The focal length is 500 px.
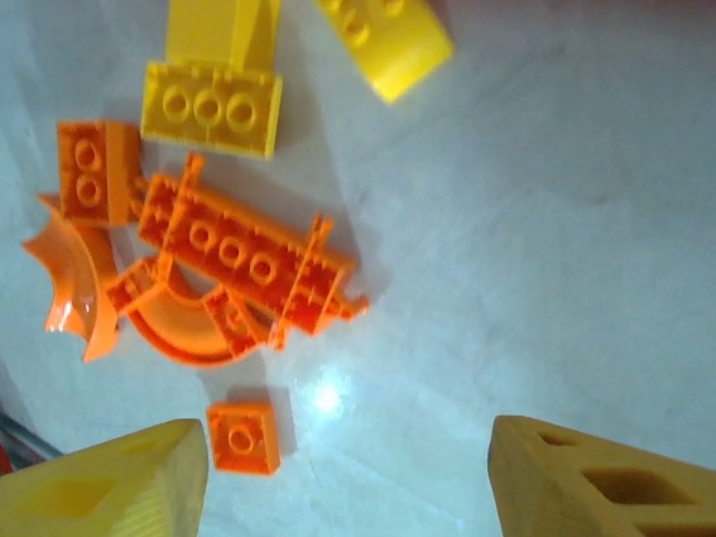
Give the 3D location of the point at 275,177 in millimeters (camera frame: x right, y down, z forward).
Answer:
(-37, -40, 219)

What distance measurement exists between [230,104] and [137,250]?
99 millimetres

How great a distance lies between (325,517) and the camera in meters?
0.238

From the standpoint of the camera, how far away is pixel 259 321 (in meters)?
0.221

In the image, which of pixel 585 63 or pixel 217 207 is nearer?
pixel 585 63

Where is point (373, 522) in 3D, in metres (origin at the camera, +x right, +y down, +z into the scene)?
(0.007, 0.117, 0.230)

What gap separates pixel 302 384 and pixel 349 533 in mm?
74

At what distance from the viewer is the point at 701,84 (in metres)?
0.165

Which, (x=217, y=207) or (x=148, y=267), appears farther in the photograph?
(x=148, y=267)

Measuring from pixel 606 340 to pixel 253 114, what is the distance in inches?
6.29

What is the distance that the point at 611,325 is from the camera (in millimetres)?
185

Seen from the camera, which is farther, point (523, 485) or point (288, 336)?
point (288, 336)

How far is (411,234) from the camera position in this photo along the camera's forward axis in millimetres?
204

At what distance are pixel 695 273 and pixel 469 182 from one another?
0.083 meters

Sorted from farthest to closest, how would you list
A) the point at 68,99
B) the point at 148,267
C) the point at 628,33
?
the point at 68,99 → the point at 148,267 → the point at 628,33

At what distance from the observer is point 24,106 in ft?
0.855

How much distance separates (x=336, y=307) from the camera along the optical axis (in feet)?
0.640

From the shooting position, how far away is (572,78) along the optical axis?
0.176 metres

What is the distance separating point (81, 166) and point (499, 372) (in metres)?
0.208

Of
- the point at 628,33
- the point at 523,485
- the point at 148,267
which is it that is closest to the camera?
the point at 523,485

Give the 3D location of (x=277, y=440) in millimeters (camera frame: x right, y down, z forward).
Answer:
(-39, 83, 240)

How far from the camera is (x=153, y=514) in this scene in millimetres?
68

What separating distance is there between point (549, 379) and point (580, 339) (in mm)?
20
